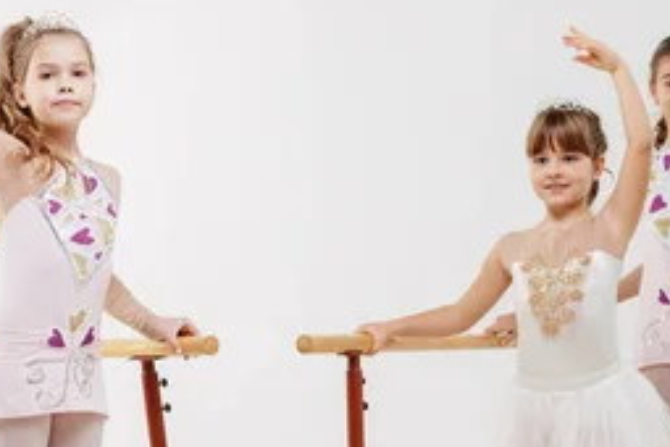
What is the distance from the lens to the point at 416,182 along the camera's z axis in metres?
5.68

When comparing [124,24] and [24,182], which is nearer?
[24,182]

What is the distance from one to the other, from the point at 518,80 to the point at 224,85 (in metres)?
0.95

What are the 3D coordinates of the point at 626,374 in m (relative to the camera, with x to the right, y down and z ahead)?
(0.59, 0.31, 3.71)

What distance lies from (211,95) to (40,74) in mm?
2546

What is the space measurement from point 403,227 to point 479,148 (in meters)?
0.34

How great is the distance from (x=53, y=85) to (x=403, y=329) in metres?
0.94

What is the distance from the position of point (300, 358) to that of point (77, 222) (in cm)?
248

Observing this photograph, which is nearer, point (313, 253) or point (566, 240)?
point (566, 240)

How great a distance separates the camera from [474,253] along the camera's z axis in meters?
5.60

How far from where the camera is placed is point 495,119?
5638 mm

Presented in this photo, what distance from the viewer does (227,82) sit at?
590 centimetres

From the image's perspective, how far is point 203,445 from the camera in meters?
5.81

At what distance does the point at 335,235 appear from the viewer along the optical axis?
5736 mm

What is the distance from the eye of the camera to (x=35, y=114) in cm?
339

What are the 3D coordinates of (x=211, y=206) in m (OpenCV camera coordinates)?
(-0.40, -0.06, 5.86)

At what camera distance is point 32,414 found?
127 inches

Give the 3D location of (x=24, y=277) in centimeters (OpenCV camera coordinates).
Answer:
(-57, 10, 329)

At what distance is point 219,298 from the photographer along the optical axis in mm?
5839

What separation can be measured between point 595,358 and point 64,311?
1098 millimetres

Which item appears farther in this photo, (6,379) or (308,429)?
(308,429)
